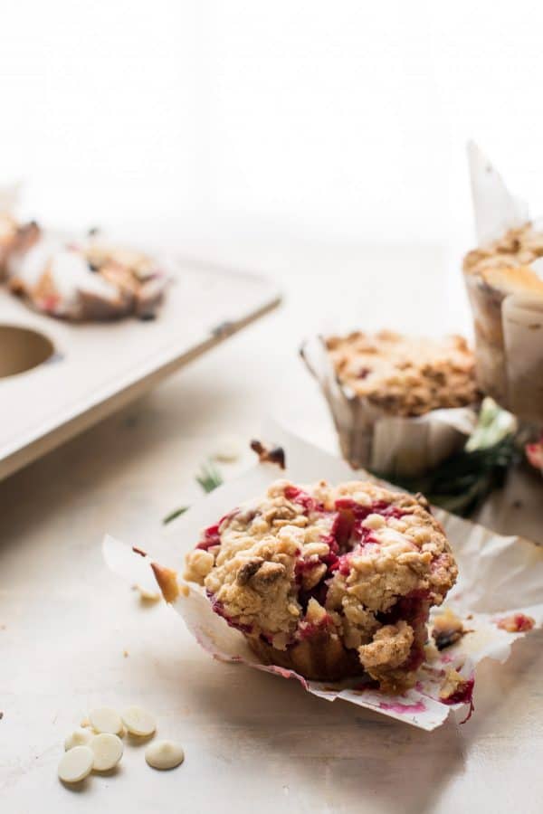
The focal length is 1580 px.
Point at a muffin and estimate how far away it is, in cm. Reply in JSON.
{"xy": [328, 578], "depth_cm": 48.2}
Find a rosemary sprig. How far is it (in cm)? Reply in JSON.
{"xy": [471, 464], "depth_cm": 58.3}
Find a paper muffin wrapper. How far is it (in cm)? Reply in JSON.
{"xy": [385, 430], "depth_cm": 56.5}
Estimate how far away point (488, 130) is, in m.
0.759
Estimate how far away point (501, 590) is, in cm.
51.6
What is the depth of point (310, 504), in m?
0.502
